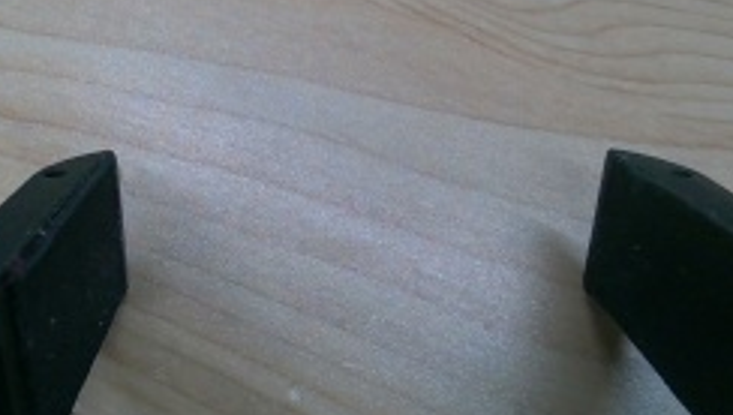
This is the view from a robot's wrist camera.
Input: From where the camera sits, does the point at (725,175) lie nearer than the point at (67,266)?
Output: No.
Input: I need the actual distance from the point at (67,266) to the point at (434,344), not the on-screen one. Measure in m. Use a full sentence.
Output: The 3D distance between the point at (67,266) and the point at (434,344) comes to 0.056 m.
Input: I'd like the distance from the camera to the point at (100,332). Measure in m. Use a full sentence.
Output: From the look of it, the point at (100,332) is 0.079 m from the camera.
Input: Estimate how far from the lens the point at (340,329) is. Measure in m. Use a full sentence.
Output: From where the picture was taken, the point at (340,329) is about 0.102 m away.
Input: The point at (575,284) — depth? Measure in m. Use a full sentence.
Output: From where the picture was taken, the point at (575,284) is about 0.108 m away.
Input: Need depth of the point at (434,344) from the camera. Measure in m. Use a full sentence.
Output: The depth at the point at (434,344) is 0.102 m.
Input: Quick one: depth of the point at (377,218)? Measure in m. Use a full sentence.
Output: Seen from the camera, the point at (377,218) lies at a depth of 0.110 m.
